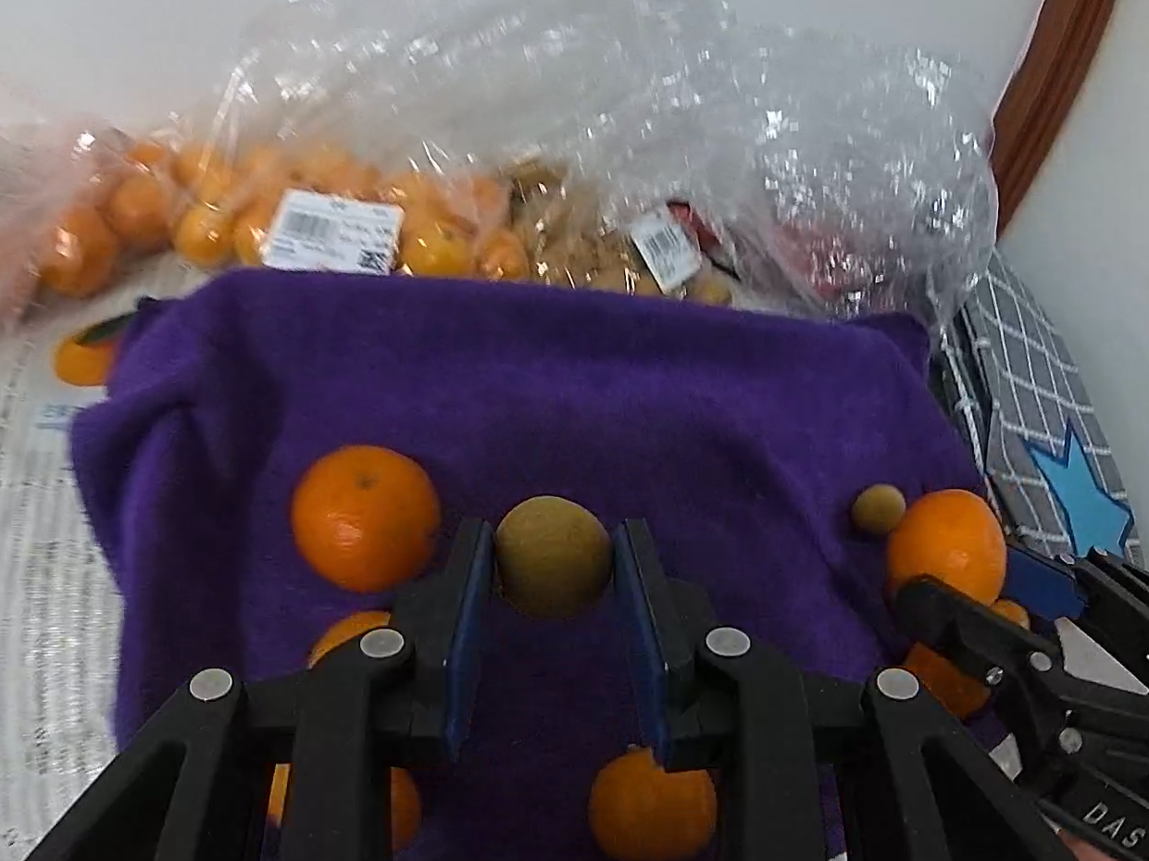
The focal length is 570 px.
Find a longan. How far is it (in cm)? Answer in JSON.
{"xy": [552, 555], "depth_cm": 11.3}
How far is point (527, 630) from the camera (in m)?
0.16
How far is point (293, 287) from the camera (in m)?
0.18
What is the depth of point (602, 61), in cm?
26.8
